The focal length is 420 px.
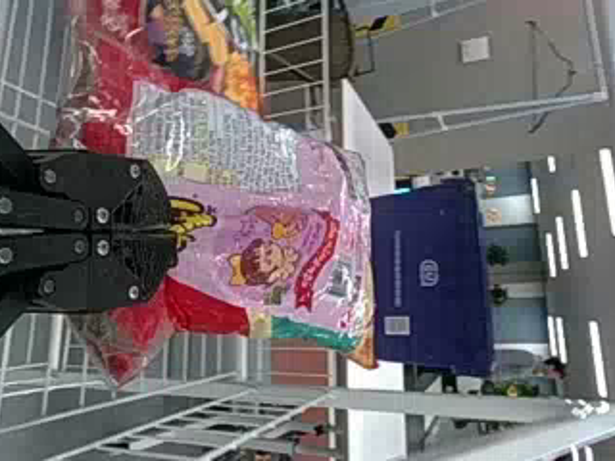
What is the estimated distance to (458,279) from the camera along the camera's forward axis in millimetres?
1134

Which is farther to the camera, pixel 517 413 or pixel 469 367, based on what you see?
pixel 469 367

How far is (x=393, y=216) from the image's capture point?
1.266 m

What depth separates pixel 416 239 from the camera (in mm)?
1217

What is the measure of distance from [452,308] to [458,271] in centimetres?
10.1

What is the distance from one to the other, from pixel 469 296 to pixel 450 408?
811 mm

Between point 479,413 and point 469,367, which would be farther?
point 469,367

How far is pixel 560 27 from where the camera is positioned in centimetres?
190.6

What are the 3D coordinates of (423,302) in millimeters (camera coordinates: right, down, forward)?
(328, 203, 1170)

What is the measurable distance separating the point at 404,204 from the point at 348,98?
0.365 metres

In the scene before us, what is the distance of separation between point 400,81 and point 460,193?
1.270 metres

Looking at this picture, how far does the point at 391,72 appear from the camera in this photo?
2.273 m

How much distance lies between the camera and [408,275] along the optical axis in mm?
1207

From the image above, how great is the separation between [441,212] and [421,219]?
0.059 metres

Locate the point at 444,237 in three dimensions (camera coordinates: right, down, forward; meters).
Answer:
(0.389, 0.019, 1.175)

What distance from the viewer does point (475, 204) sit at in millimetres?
1152

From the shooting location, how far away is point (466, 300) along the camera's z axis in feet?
3.651

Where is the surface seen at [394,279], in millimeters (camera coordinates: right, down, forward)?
(257, 144, 1224)

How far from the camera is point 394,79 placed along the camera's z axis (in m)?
2.252

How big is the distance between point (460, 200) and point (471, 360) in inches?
17.04
